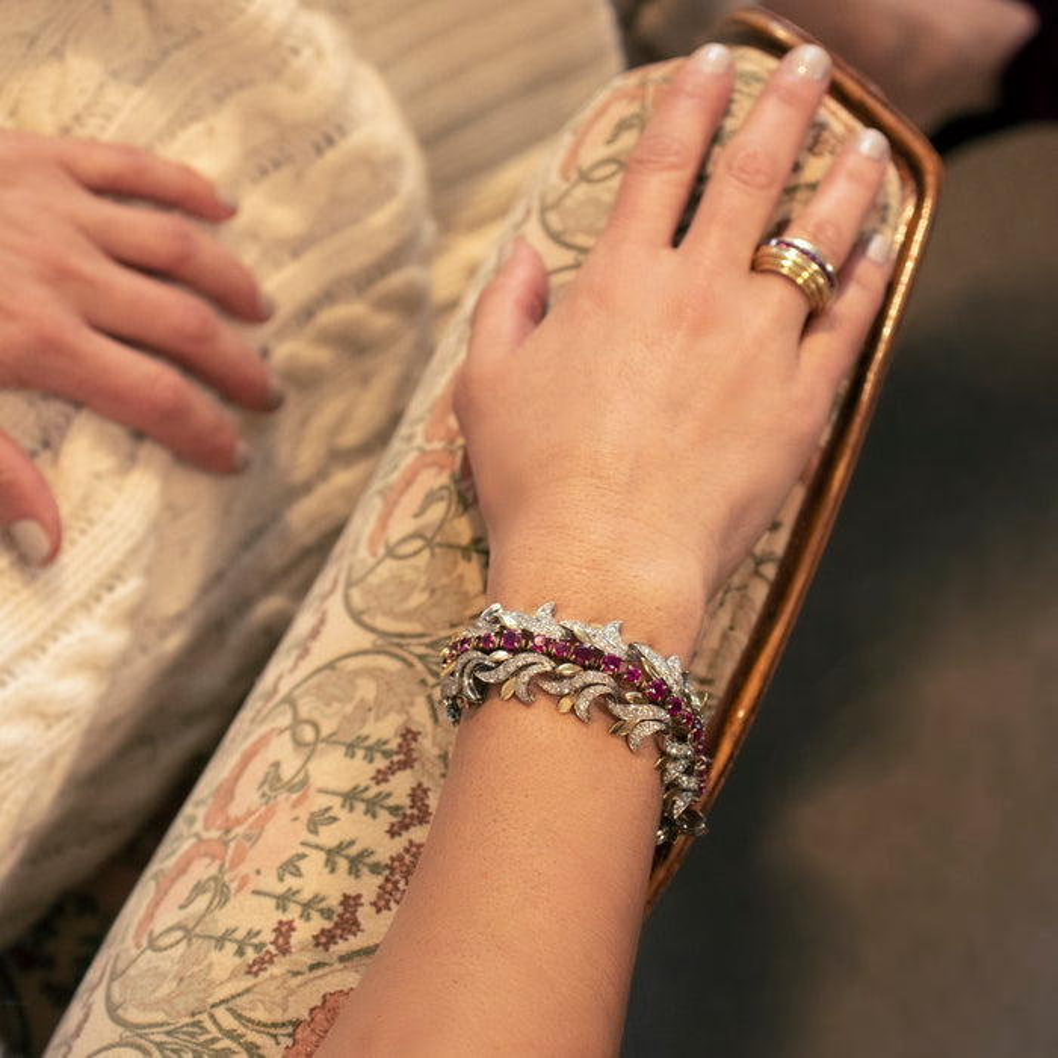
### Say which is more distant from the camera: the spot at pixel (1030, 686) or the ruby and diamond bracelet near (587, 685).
The spot at pixel (1030, 686)

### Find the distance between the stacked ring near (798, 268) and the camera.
Approx. 40 centimeters

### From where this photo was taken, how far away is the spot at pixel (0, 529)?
Approx. 43 centimeters

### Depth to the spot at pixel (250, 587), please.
Approx. 51 centimeters

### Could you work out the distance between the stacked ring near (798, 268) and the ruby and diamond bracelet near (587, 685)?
Approx. 12 centimeters

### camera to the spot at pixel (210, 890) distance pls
Approx. 39 centimeters

